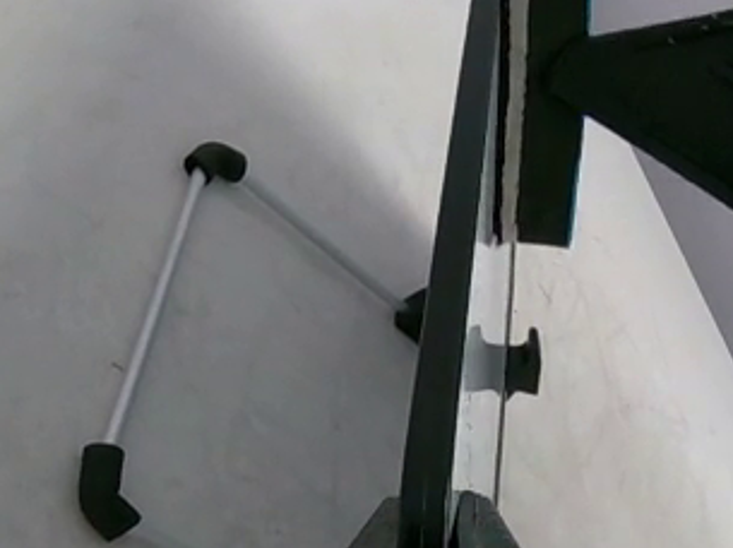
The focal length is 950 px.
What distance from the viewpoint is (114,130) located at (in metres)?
0.328

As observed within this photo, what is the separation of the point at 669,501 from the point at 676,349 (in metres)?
0.157

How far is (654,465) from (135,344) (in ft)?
1.183

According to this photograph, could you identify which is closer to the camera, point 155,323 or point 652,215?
point 155,323

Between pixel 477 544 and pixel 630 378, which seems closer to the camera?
pixel 477 544

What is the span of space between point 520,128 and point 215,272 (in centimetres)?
14.4

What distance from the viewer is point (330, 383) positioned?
35.0cm

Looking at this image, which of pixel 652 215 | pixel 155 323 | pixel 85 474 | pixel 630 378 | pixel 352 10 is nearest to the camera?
pixel 85 474

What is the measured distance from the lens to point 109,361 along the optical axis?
0.279 m

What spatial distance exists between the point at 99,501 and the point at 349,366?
13.4 centimetres

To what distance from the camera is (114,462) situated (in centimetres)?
25.4

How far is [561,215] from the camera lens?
22.7 centimetres

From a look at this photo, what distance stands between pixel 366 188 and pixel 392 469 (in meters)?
0.137

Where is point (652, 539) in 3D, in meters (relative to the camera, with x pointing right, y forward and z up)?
(0.157, 0.492, -0.145)

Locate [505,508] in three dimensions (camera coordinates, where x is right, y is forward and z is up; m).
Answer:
(0.060, 0.397, -0.101)

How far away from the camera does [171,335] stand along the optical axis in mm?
303

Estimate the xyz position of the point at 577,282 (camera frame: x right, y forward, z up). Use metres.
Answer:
(0.130, 0.577, -0.006)

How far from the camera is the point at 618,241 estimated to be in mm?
662

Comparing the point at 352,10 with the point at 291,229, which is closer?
the point at 291,229

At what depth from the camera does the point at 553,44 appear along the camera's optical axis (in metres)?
0.218

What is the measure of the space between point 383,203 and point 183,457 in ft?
0.620

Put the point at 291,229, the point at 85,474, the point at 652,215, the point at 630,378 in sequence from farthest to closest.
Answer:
the point at 652,215, the point at 630,378, the point at 291,229, the point at 85,474

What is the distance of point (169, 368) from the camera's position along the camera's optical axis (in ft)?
0.970
